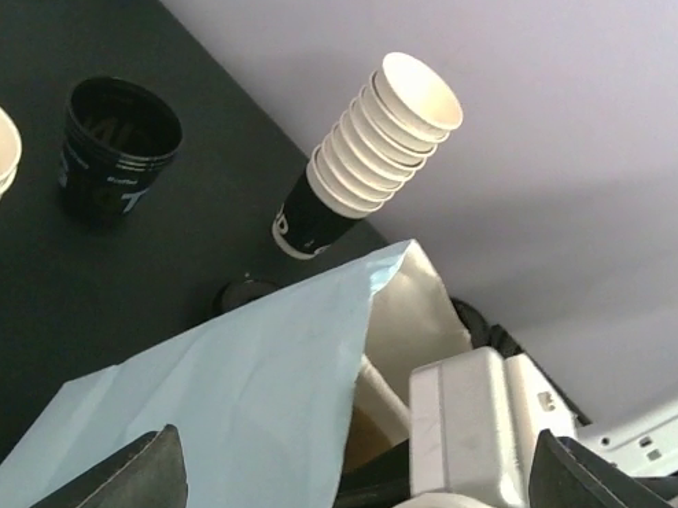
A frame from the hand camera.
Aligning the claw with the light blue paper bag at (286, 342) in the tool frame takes 2.8 cm to the left and 3.8 cm down.
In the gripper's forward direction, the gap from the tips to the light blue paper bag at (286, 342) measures 9.9 cm.
